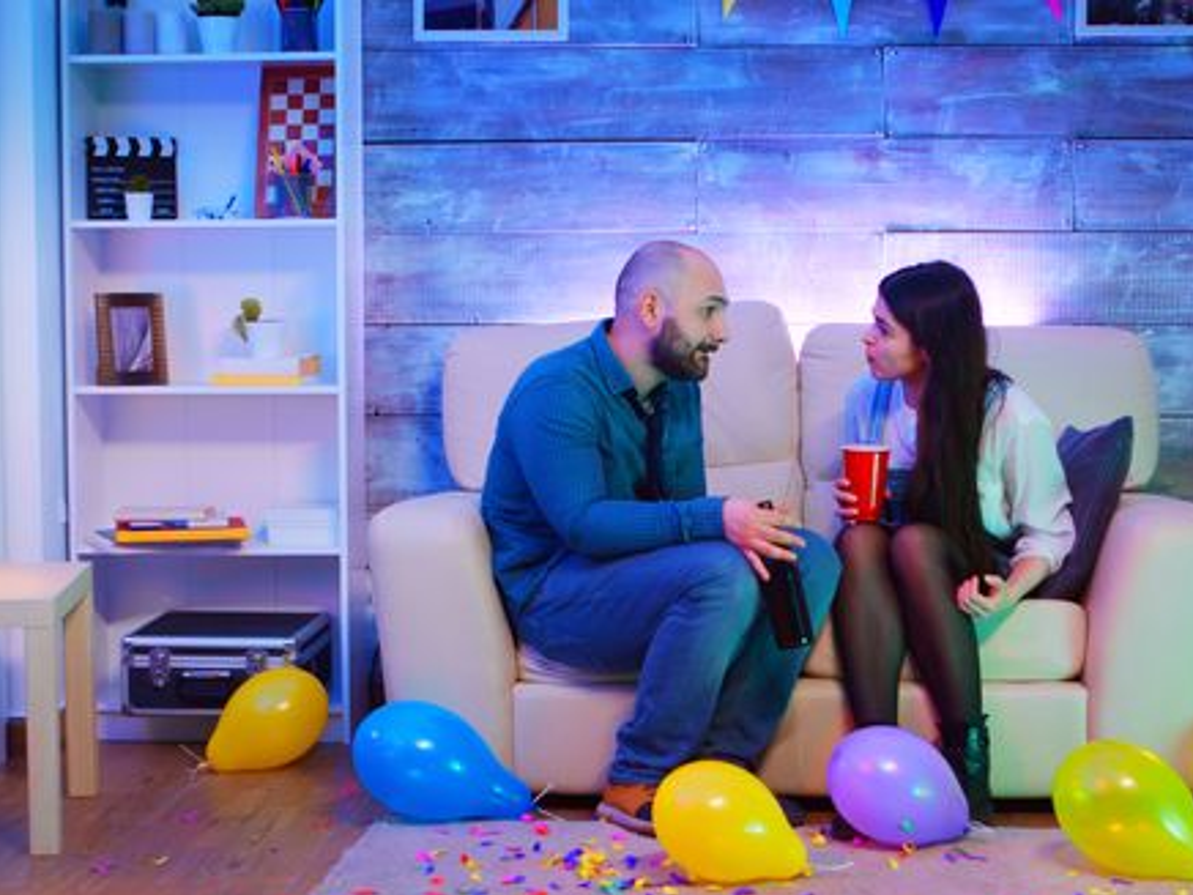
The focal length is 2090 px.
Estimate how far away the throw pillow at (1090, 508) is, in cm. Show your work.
Edges: (1098, 425), (1072, 601)
Real size ~ 31.4 cm
Size in pixels = sqrt((1098 - 1072)**2 + (601 - 425)**2) = 178 px
Distance from the camera = focal length * real size / size in pixels = 2090 * 31.4 / 178 = 368.7 cm
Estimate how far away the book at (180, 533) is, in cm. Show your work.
Edges: (111, 531), (250, 529)
Real size ~ 28.8 cm
Size in pixels = sqrt((250 - 111)**2 + (531 - 529)**2) = 139 px
Distance from the camera = focal length * real size / size in pixels = 2090 * 28.8 / 139 = 433.0 cm
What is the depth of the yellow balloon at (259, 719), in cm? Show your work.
Edges: (217, 719), (329, 719)
Real size ~ 21.7 cm
Size in pixels = 329 - 217 = 112 px
Distance from the camera = focal length * real size / size in pixels = 2090 * 21.7 / 112 = 404.9 cm
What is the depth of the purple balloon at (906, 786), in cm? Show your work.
Edges: (826, 788), (963, 788)
Real size ~ 21.2 cm
Size in pixels = 963 - 826 = 137 px
Distance from the camera = focal length * real size / size in pixels = 2090 * 21.2 / 137 = 323.4 cm
